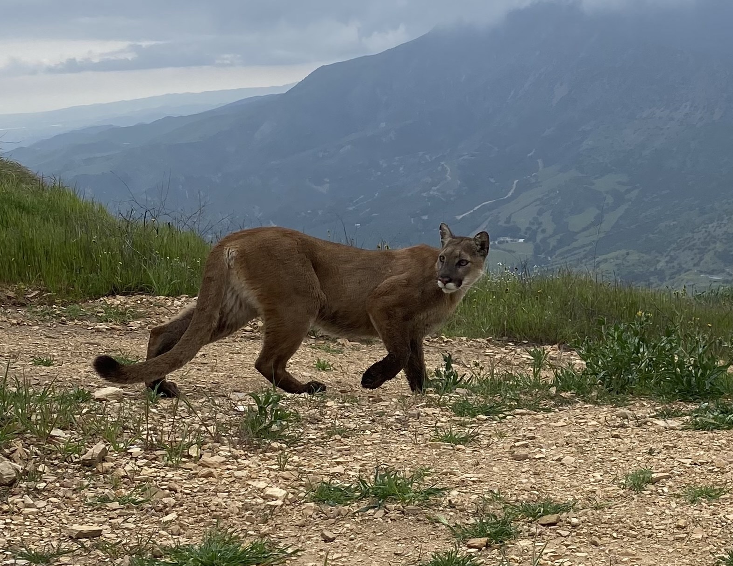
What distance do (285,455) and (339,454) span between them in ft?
1.01

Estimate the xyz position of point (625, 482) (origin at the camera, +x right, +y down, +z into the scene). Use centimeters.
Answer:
(126, 97, 396)

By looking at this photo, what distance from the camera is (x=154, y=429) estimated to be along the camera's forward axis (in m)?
4.43

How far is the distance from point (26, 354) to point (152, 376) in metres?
1.78

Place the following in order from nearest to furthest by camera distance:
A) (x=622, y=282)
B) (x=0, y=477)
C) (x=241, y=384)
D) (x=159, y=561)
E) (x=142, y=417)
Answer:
(x=159, y=561)
(x=0, y=477)
(x=142, y=417)
(x=241, y=384)
(x=622, y=282)

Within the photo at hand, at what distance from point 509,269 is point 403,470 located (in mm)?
7570

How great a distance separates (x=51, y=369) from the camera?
5.98 meters

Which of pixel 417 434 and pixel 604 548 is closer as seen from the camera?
pixel 604 548

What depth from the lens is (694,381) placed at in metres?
5.63

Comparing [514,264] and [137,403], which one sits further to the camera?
[514,264]

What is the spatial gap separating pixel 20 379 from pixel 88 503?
2234 millimetres

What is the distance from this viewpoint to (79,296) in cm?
880

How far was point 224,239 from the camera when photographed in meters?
6.18

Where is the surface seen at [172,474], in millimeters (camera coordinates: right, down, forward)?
(-936, 919, 3923)

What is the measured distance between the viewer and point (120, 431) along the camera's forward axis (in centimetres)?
430

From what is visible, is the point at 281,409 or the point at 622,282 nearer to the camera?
the point at 281,409

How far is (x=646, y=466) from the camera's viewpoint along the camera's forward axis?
4.22m

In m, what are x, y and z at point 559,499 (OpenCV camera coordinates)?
(0.90, 1.00, 3.78)

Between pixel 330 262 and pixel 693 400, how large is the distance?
284cm

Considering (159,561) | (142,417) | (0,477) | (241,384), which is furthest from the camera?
(241,384)

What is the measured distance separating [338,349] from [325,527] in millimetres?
4857

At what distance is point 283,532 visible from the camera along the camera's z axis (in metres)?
3.42

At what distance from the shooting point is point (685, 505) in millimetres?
3705
